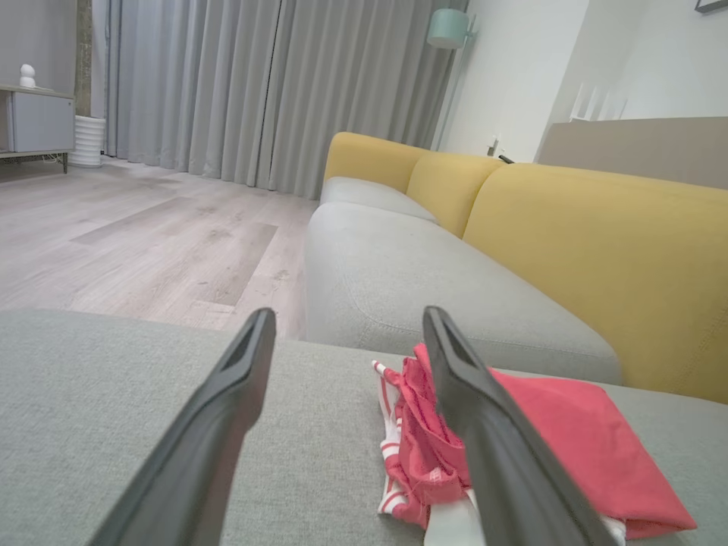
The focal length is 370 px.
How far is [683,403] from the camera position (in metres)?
0.497

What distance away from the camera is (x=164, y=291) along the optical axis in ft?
3.886

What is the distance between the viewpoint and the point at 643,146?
1.230 meters

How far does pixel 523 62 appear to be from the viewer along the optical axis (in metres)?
2.134

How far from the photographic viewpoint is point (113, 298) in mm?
1062

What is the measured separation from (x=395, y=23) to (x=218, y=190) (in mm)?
2118

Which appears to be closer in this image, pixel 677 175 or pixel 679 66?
pixel 677 175

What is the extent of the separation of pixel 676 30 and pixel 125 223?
2514mm

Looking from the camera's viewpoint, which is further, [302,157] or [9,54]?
[302,157]

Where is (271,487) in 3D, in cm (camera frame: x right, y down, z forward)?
(-5.6, 12.9, 21.4)

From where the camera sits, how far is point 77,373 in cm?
27.3

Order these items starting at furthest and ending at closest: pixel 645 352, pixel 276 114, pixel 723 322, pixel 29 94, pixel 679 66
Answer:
1. pixel 276 114
2. pixel 29 94
3. pixel 679 66
4. pixel 645 352
5. pixel 723 322

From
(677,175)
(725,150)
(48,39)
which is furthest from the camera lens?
(48,39)

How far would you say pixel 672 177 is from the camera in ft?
3.610

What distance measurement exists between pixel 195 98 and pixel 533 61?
2.740 metres

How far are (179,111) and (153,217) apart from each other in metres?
1.885

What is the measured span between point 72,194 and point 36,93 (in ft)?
1.967

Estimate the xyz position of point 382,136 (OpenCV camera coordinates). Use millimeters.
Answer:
(170, -1295, 3568)

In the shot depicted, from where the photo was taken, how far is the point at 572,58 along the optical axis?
1701 mm

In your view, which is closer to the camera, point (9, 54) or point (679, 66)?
point (679, 66)

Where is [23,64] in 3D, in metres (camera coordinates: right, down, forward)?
(-2.134, -1.314, 2.164)

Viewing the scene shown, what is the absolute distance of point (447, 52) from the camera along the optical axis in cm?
342.6

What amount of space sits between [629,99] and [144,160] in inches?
143.15
